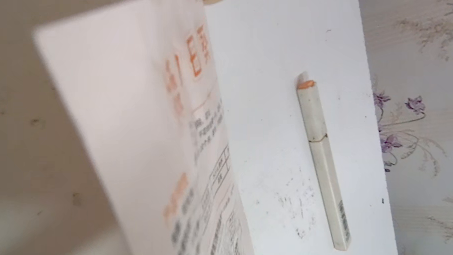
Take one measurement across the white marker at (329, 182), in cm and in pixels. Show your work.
Physical size ≈ 13.4 cm
Opposite edges: (303, 72), (345, 250)
Size in pixels = √((345 - 303)² + (250 - 72)²) = 183 px
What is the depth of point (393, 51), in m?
0.385
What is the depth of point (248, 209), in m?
0.193
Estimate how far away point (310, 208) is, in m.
0.245
